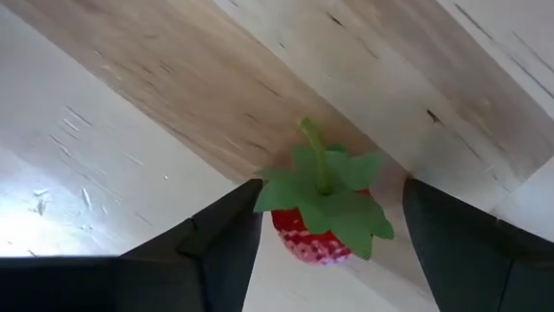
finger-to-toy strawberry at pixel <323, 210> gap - 1 inch.
